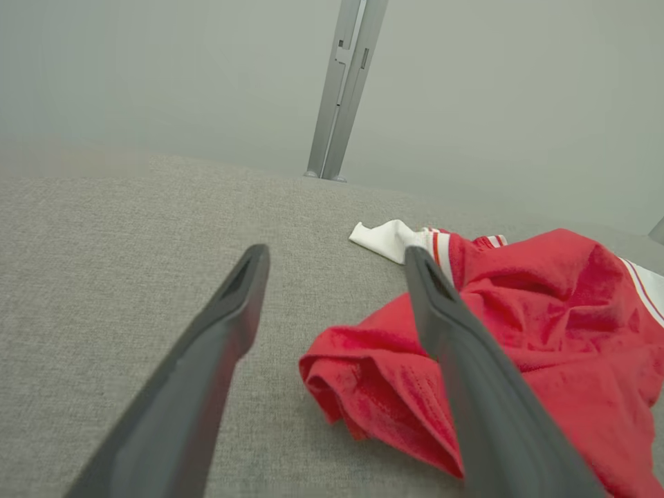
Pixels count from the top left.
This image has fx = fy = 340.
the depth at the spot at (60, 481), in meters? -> 0.140 meters, roughly.
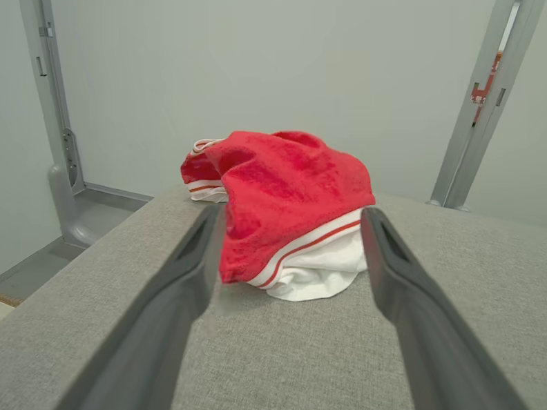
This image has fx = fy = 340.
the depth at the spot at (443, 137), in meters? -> 0.697 meters, roughly.
